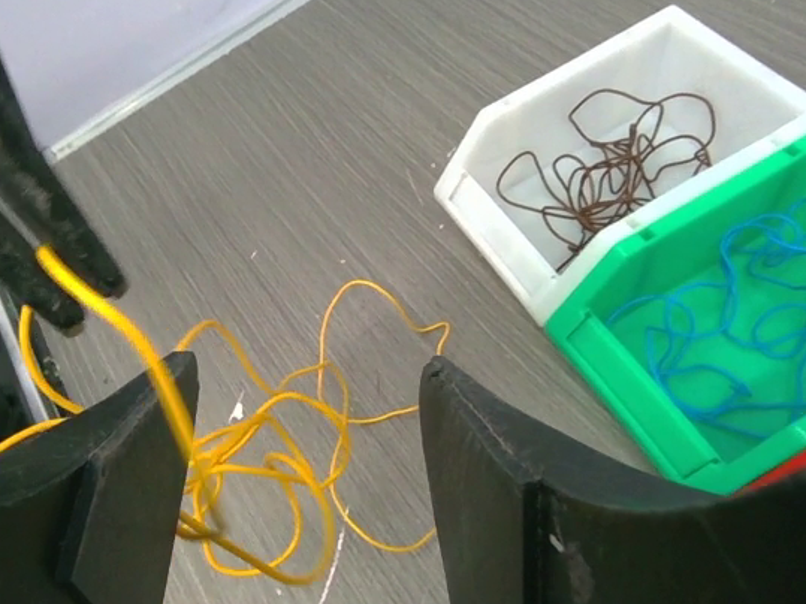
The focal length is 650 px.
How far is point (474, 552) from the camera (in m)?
0.099
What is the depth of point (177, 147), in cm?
56.5
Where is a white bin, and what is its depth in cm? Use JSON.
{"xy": [670, 57], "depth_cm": 40.4}
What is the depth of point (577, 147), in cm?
43.4
